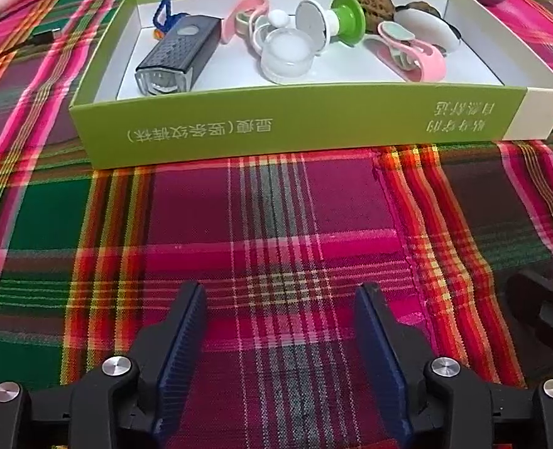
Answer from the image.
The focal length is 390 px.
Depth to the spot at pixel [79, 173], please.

~161 millimeters

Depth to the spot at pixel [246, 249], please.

~140 millimeters

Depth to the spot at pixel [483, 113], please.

~156 millimeters

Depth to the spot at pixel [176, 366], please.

~85 millimeters

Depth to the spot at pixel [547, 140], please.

~177 millimeters

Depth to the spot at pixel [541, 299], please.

~105 millimeters

